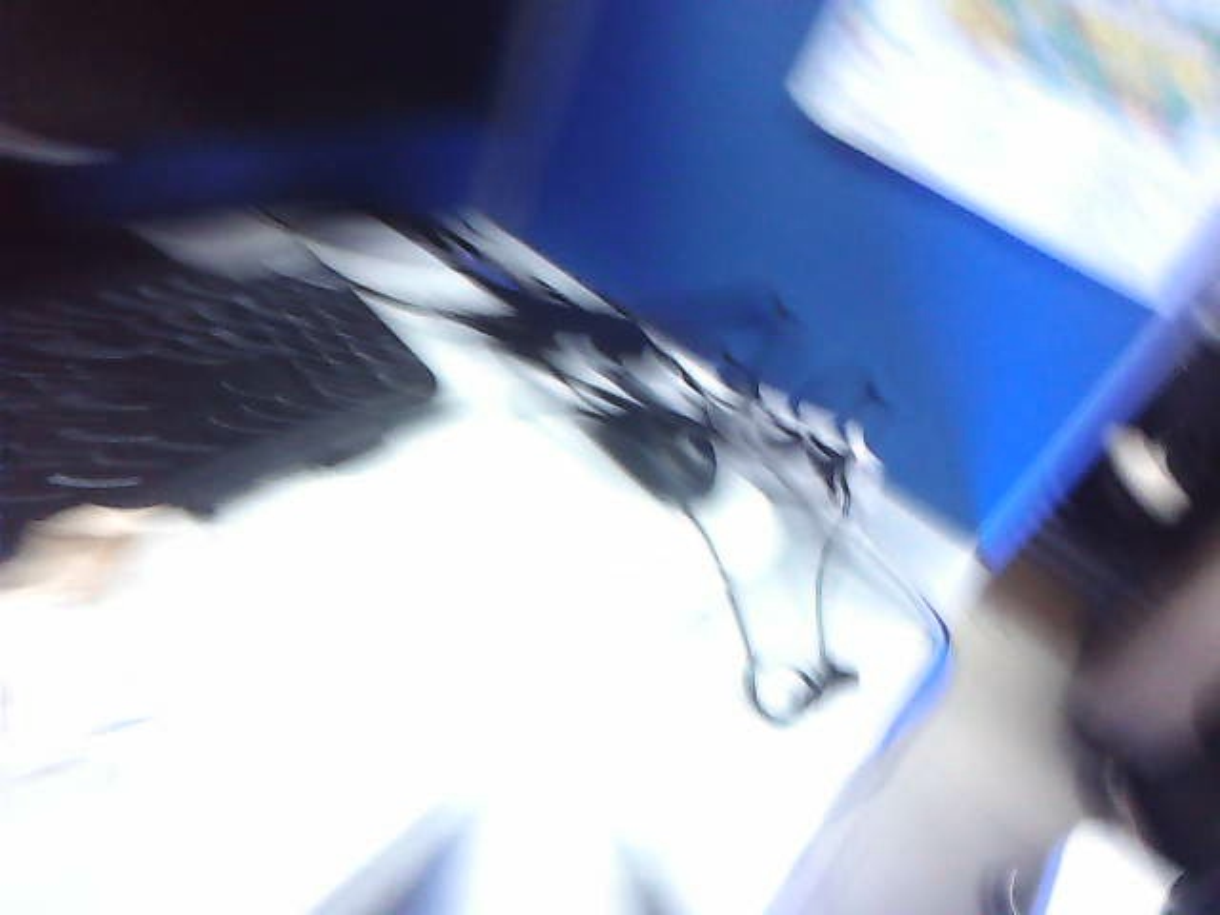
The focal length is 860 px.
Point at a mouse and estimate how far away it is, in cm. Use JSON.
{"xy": [662, 448], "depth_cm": 53.8}
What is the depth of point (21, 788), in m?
0.31
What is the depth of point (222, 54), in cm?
43.0
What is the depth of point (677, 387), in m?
0.68
